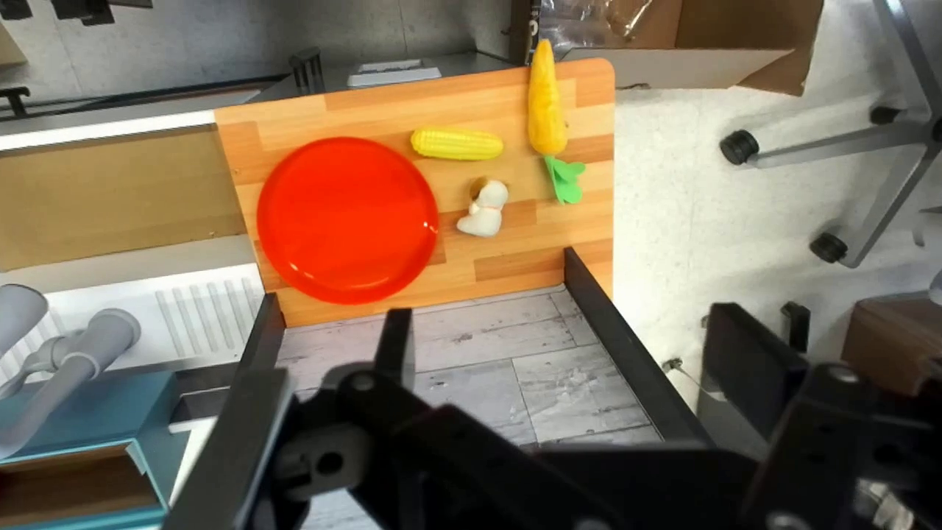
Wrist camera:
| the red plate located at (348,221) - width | 18.8 cm |
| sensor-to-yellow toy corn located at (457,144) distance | 52.7 cm |
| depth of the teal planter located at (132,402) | 53.0 cm |
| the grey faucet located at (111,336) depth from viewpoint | 57.0 cm |
